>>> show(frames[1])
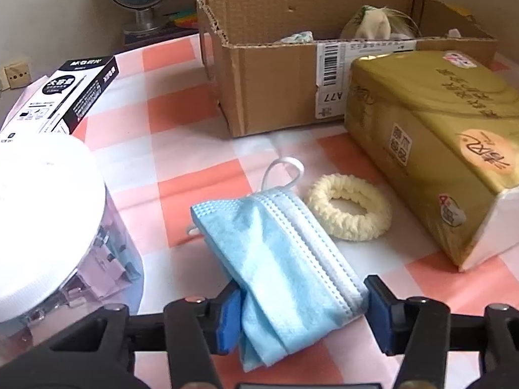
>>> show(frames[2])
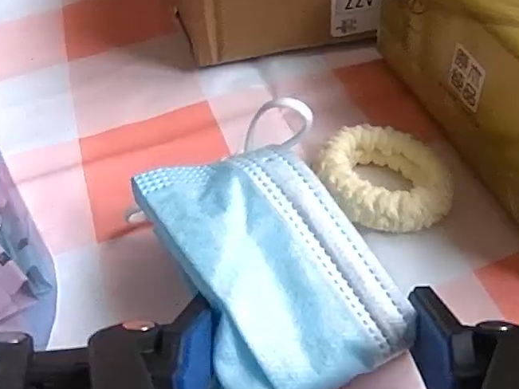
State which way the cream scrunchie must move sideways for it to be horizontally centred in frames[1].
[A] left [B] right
[A] left
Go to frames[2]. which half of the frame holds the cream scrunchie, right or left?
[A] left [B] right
[B] right
